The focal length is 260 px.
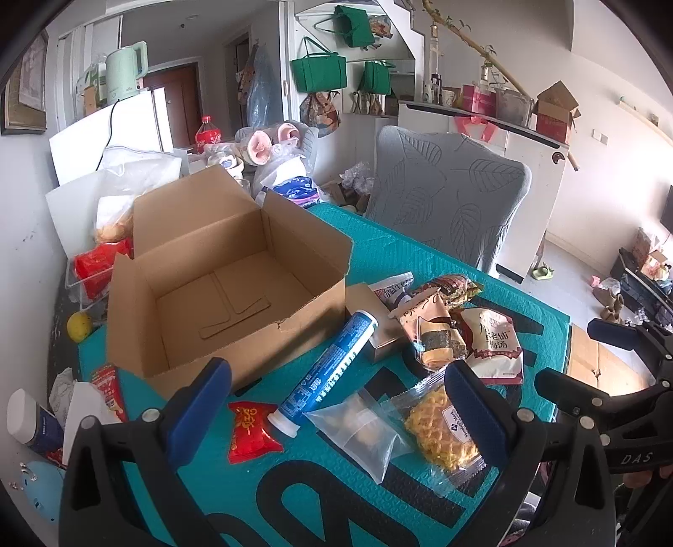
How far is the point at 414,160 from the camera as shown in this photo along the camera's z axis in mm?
621

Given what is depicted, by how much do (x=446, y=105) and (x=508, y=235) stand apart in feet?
3.10

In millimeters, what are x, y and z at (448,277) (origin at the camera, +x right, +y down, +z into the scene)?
(157, -10, 334)

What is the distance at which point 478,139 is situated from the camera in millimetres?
1193

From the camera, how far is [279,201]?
370 mm

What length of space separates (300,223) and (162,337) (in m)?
0.26

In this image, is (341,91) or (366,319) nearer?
(366,319)

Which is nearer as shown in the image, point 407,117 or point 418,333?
point 418,333

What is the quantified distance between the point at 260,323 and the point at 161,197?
0.36m

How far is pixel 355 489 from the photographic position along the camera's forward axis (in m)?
0.18

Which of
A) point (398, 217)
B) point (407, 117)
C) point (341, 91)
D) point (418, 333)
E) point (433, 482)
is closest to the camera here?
point (433, 482)

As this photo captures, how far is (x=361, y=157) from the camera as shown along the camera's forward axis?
7.002 feet

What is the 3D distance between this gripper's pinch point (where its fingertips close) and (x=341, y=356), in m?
0.12

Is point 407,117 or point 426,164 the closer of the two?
point 426,164

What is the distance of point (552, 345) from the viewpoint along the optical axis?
0.886ft

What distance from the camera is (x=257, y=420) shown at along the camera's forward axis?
20.7 centimetres

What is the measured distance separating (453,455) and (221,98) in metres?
3.62

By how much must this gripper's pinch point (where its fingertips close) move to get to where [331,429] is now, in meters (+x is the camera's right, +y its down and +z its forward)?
(-0.003, 0.090, 0.067)

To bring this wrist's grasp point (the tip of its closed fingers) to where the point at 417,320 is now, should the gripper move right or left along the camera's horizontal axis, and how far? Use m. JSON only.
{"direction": "right", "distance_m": 0.088}

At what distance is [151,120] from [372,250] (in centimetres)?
96.7

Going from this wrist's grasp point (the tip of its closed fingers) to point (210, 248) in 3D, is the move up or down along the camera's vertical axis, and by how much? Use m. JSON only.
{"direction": "up", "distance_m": 0.095}

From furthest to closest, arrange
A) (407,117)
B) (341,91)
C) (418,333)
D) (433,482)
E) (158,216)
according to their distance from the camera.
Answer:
(341,91) > (407,117) > (158,216) > (418,333) > (433,482)

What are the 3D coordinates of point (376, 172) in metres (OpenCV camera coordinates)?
(0.120, -0.326, 0.695)

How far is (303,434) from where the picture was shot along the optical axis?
22.6 cm

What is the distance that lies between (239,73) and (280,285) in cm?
249.0

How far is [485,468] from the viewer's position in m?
0.18

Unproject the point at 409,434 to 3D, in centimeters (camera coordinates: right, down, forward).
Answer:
(7.4, 15.0, 21.9)
